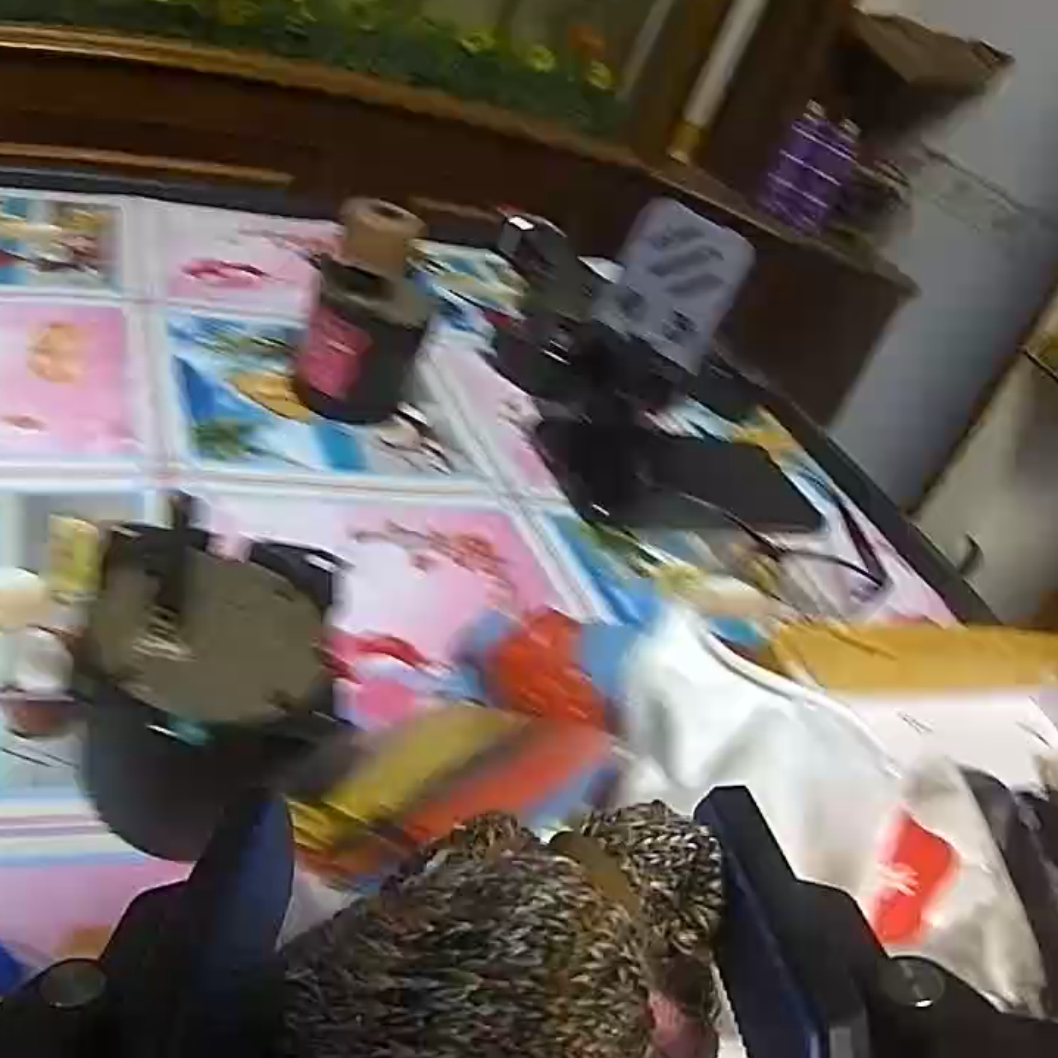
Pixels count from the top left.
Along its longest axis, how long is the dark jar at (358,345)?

98 mm

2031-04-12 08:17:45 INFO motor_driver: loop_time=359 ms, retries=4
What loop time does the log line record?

The log line records a loop time of 359 ms.

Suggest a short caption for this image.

Gripper above a cluttered, colourful tabletop

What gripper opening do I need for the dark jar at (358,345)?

53 mm

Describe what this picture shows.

A blurry view over a gripper shows a fuzzy brown item near its jaws, with dark containers, a black stand and bright packaging on a colourful patterned table.

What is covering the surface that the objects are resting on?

A colourful cover printed with pink and blue picture panels.

